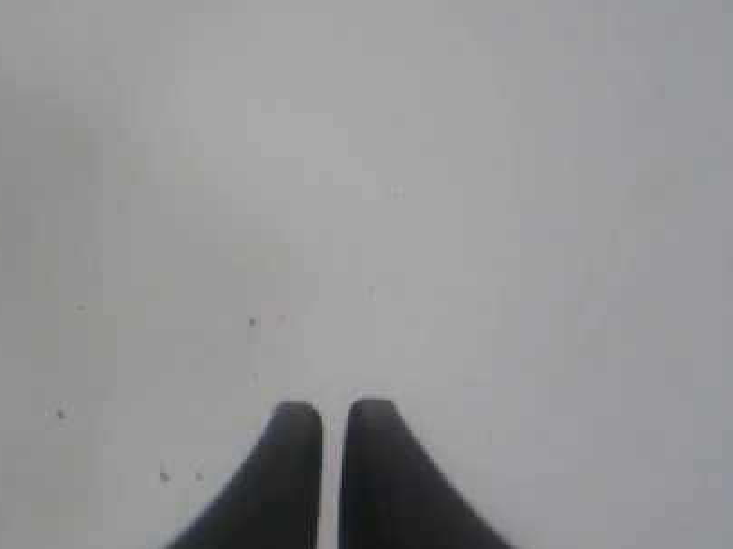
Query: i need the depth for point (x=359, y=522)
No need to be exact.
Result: 9 cm
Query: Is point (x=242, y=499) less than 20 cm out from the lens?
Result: Yes
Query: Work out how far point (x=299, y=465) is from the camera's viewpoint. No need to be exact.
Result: 9 cm
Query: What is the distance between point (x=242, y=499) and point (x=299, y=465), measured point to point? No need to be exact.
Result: 1 cm
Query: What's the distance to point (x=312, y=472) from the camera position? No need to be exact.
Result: 10 cm
